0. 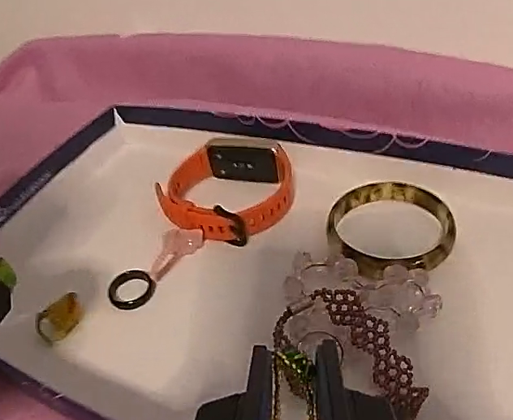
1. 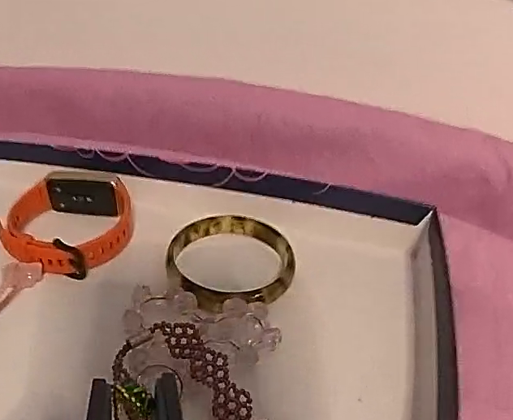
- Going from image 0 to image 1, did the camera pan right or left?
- Right.
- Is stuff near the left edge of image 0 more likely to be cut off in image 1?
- Yes.
